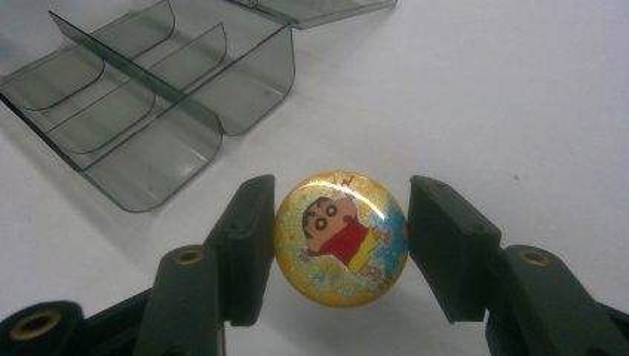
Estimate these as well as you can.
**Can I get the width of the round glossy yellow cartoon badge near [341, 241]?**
0.037 metres

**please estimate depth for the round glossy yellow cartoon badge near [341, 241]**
0.086 metres

